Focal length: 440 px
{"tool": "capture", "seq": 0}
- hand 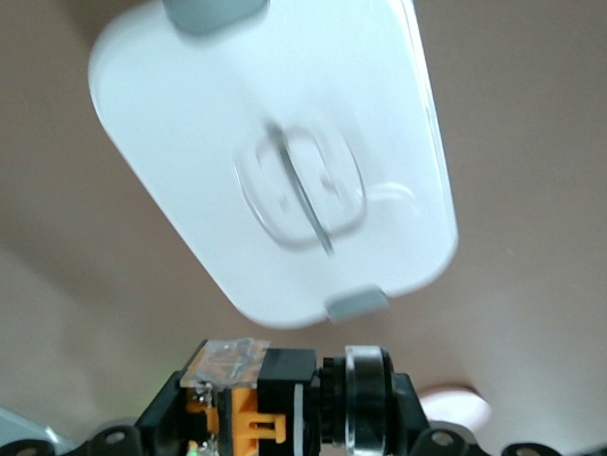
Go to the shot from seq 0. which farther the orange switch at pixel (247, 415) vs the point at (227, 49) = point at (227, 49)
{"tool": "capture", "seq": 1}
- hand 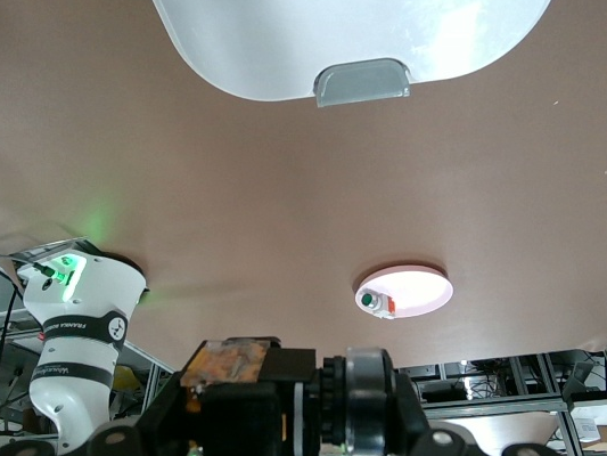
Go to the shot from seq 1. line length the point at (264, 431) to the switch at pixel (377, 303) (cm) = 74.4
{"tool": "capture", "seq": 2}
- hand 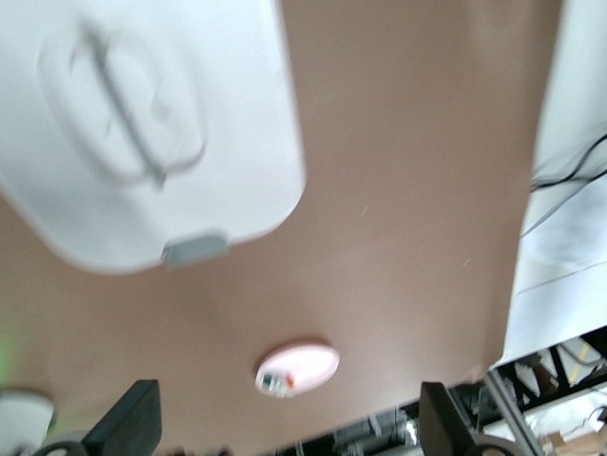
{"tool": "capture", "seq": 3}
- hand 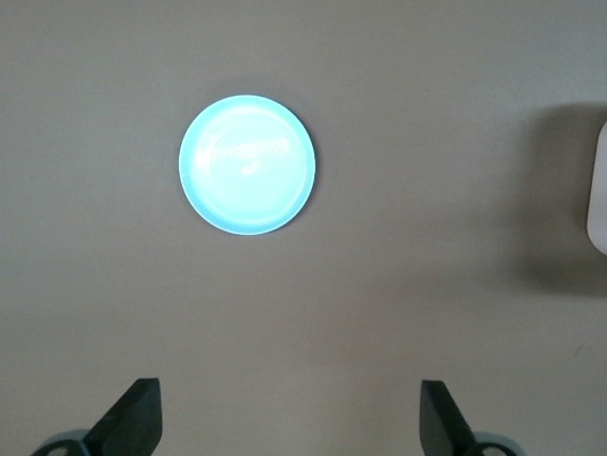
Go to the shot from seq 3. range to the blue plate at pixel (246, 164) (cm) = 60.6
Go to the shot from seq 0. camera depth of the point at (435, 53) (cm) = 46.3
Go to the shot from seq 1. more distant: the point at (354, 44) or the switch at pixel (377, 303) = switch at pixel (377, 303)
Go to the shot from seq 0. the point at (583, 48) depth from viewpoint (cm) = 46.9
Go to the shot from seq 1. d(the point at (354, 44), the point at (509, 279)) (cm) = 68.4
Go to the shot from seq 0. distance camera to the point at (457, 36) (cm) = 45.3
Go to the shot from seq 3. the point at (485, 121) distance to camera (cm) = 57.8
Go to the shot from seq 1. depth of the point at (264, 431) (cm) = 13.0
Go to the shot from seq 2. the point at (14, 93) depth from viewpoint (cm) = 30.3
